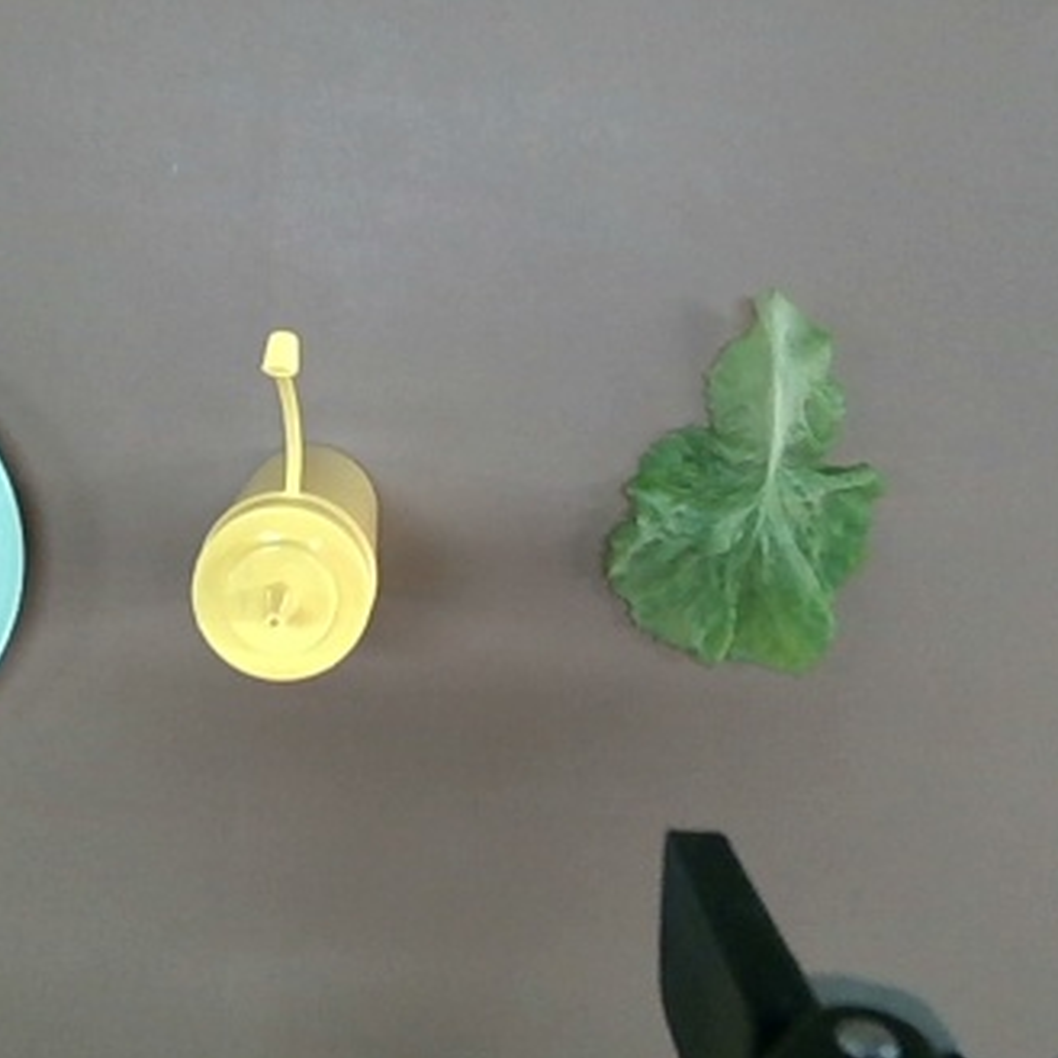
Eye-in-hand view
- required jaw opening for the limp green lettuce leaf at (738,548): 10.7 cm.
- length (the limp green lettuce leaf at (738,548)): 16.2 cm.
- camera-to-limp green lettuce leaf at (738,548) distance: 56.6 cm.
